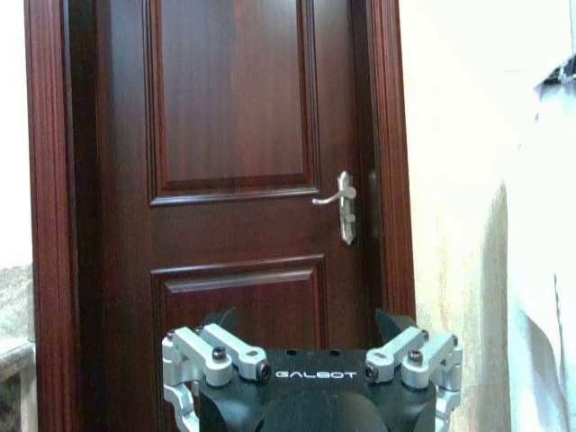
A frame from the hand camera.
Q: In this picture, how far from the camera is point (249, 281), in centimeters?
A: approximately 76.2 cm
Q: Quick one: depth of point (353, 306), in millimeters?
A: approximately 797 mm
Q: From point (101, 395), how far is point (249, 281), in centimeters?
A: approximately 39.4 cm
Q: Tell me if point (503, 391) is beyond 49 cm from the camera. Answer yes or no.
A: yes
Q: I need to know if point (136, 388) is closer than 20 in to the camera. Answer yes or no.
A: no
